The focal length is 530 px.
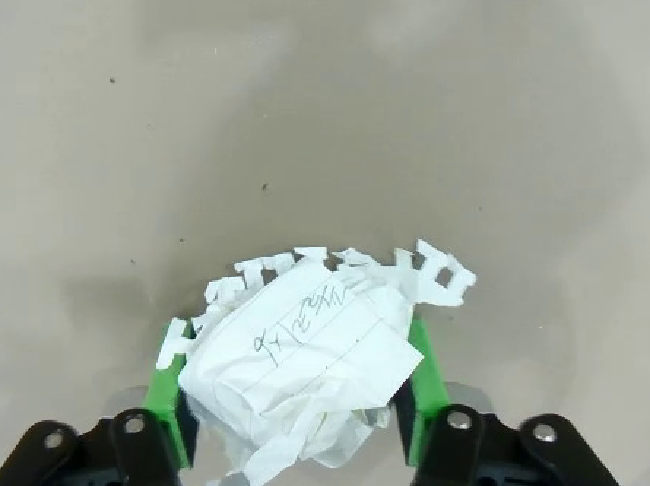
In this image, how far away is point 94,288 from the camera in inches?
5.60

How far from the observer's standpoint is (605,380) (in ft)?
0.527

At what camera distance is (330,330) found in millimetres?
116

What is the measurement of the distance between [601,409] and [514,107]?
118 mm

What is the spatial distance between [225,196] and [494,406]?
10.9cm

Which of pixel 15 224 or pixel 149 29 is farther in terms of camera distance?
pixel 15 224

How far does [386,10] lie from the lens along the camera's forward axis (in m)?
0.109

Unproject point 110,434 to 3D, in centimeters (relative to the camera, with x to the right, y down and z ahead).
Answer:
(-4.4, 3.9, 9.8)

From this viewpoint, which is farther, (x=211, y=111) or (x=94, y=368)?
(x=94, y=368)

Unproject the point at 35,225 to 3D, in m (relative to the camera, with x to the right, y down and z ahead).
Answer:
(-0.080, -0.004, 0.133)

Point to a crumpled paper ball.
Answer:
(300, 365)

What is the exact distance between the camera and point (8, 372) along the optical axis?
159mm

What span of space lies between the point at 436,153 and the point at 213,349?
6.9 centimetres

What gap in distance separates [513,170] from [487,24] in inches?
1.45

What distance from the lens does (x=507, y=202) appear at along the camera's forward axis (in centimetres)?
13.0

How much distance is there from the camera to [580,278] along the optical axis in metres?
0.141

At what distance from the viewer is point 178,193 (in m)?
0.129

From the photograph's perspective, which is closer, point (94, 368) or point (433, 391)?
point (433, 391)
